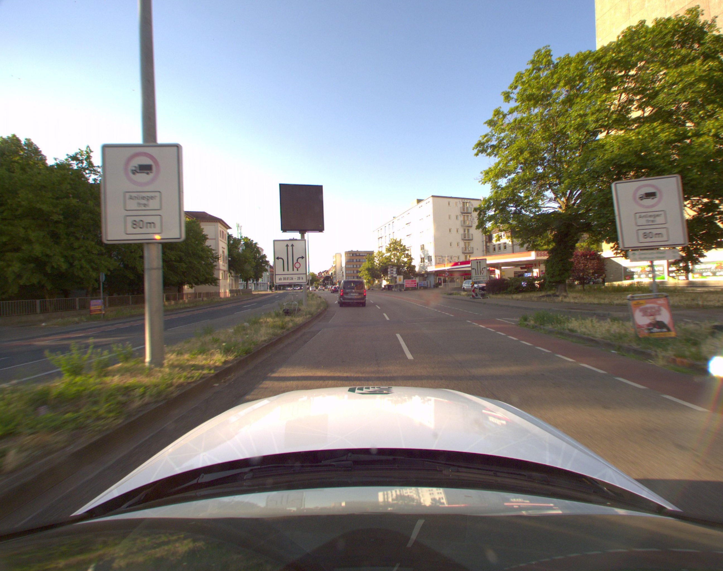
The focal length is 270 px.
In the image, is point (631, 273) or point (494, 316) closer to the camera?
point (494, 316)

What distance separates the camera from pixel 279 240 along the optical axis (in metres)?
12.3

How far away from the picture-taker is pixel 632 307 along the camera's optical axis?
1322 centimetres

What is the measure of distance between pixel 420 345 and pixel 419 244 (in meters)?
55.0

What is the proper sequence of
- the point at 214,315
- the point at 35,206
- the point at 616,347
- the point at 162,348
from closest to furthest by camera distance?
the point at 616,347, the point at 162,348, the point at 214,315, the point at 35,206

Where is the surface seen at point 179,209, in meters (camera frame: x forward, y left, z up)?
(4.52, 3.13, 1.23)

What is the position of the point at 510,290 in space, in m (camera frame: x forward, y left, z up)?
(24.17, -12.87, -0.58)

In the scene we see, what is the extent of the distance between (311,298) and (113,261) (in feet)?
45.6

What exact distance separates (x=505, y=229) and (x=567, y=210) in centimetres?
369

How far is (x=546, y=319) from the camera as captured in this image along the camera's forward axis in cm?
903

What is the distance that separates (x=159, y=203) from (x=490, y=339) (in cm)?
796

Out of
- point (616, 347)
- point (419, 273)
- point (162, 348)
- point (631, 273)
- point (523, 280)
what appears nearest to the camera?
point (616, 347)

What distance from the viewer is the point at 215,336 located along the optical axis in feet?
21.4

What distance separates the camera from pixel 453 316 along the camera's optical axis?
12.0m

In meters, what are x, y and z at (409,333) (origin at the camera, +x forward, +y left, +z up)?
(8.32, -1.31, -1.51)

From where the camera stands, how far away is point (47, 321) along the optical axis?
49.3ft

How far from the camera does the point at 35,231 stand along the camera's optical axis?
16463mm

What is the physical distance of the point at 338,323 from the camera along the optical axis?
34.7ft

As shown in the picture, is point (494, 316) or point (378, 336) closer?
point (378, 336)

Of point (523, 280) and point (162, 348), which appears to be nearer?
point (162, 348)

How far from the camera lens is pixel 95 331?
11.1m

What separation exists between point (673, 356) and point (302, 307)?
45.7 feet

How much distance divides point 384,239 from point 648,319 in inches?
2773
